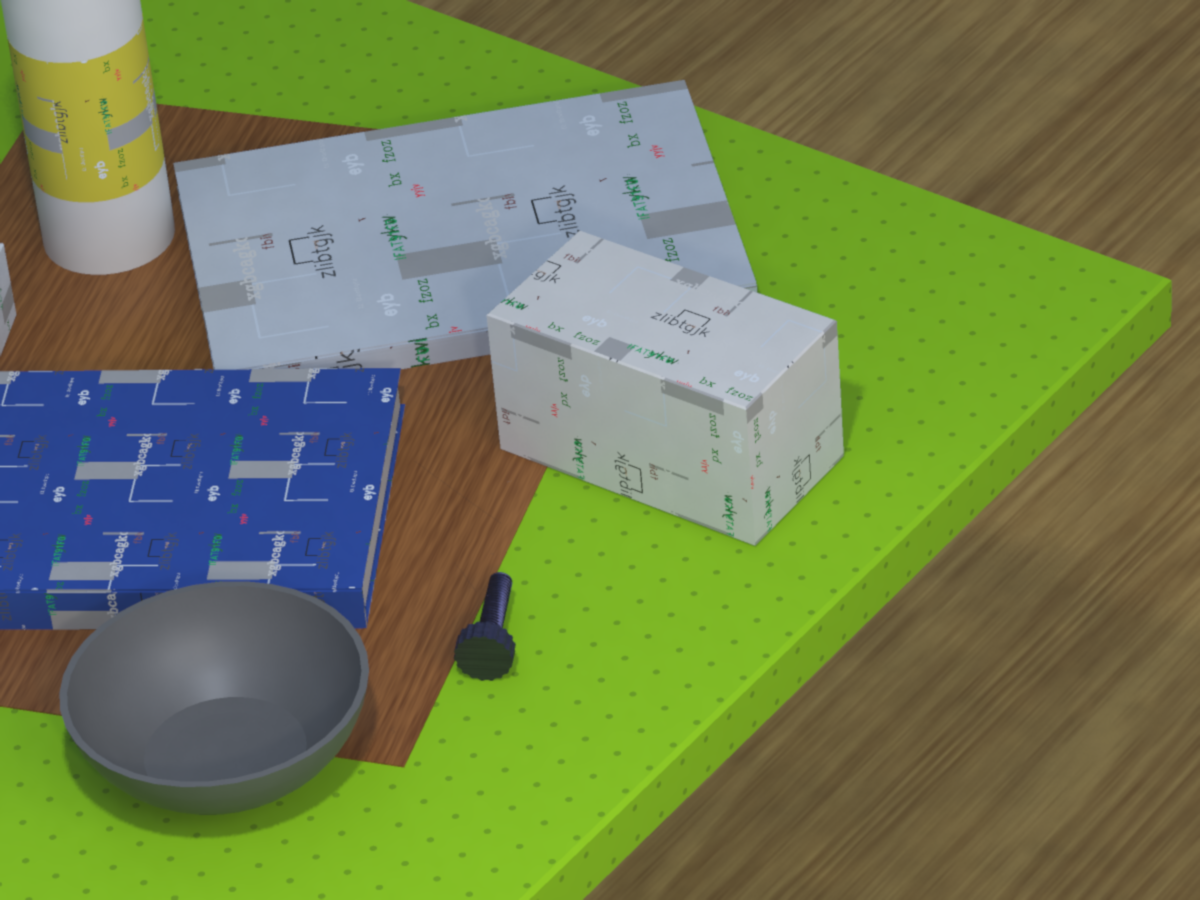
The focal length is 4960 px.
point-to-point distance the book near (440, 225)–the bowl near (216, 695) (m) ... 0.31
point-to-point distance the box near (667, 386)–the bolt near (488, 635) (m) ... 0.13
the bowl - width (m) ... 0.12
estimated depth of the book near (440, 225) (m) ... 2.22
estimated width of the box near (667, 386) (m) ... 0.10
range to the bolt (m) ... 1.98
